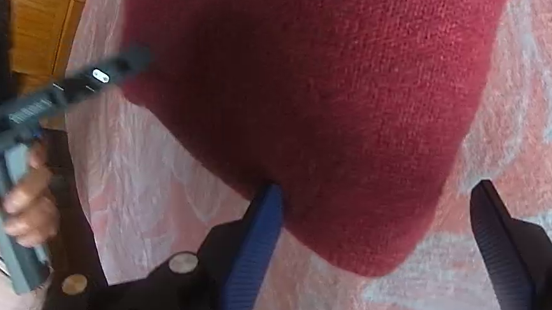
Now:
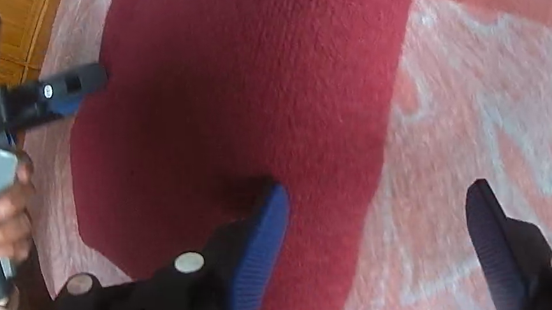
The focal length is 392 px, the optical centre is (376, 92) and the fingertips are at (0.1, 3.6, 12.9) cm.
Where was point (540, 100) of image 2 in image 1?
out of view
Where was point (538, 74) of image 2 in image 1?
out of view
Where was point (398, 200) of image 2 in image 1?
[540, 15]
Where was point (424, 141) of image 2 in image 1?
out of view
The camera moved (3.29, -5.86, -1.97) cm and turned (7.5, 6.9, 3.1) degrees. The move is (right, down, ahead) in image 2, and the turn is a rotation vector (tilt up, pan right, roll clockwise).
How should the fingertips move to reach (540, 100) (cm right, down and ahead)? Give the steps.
Same point in image 1: out of view, so can't triangulate
Depth by eye ≈ 14.0 cm
Right of the camera ≈ 6.3 cm
Down from the camera ≈ 0.3 cm
From the fingertips = (right, down, depth) - fingertips = (6.3, 0.3, 14.0) - (0.1, 3.6, 12.9) = (6.2, -3.3, 1.1) cm
Would the fingertips close on that exact spot? no
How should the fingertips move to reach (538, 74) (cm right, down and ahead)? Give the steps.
Same point in image 1: out of view, so can't triangulate
Depth by eye ≈ 14.2 cm
Right of the camera ≈ 6.2 cm
Down from the camera ≈ -0.7 cm
From the fingertips = (right, down, depth) - fingertips = (6.2, -0.7, 14.2) - (0.1, 3.6, 12.9) = (6.1, -4.3, 1.3) cm
Would the fingertips close on that exact spot? no
